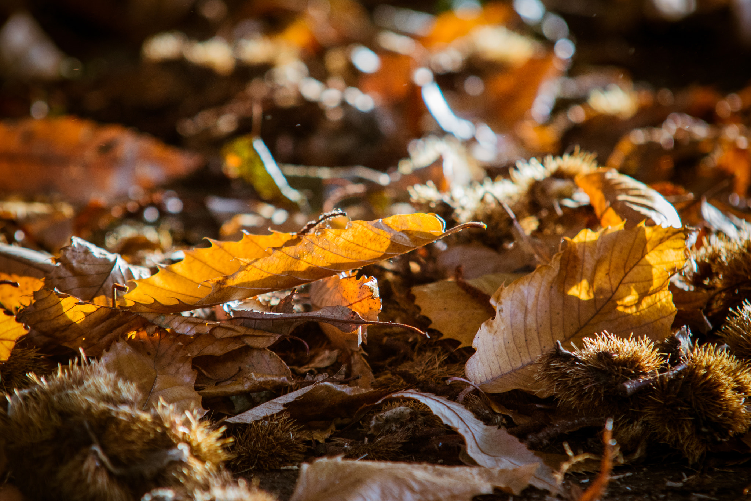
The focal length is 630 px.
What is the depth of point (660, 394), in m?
0.219
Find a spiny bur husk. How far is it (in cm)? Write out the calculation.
Position in the image: (598, 372)
Opposite edges: (545, 385), (661, 357)
Size in the image = √((661 − 545)² + (385 − 357)²) = 119 px
Actual size ≈ 4.2 cm
Distance = focal length × actual size / size in the image = 630 × 4.2 / 119 = 22.2 cm
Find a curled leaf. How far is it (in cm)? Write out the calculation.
Position in the image: (579, 301)
Opposite edges: (465, 369), (684, 243)
Size in the image = √((684 − 465)² + (369 − 243)²) = 253 px
Actual size ≈ 9.9 cm
Distance = focal length × actual size / size in the image = 630 × 9.9 / 253 = 24.7 cm
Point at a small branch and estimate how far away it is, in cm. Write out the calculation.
Position in the image: (647, 381)
Opposite edges: (616, 392), (687, 366)
Size in the image = √((687 − 616)² + (392 − 366)²) = 76 px
Actual size ≈ 2.6 cm
Distance = focal length × actual size / size in the image = 630 × 2.6 / 76 = 21.6 cm
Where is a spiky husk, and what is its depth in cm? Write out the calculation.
Position in the image: (504, 191)
Opposite edges: (420, 208), (596, 164)
Size in the image = √((596 − 420)² + (208 − 164)²) = 181 px
Actual size ≈ 9.4 cm
Distance = focal length × actual size / size in the image = 630 × 9.4 / 181 = 32.7 cm
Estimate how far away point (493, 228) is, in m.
0.312
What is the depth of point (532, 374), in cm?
23.9
